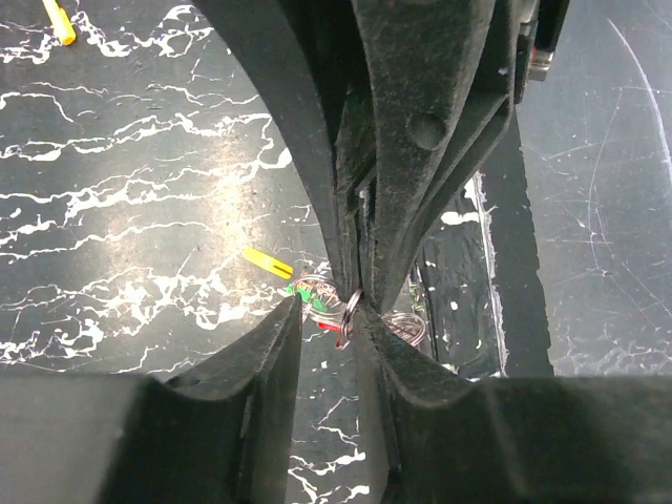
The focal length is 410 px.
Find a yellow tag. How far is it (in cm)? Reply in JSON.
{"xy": [257, 257], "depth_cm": 40.8}
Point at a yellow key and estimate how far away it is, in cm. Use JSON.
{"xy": [64, 30], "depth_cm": 39.8}
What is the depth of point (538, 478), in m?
0.03
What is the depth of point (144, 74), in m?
0.41
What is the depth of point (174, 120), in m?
0.41
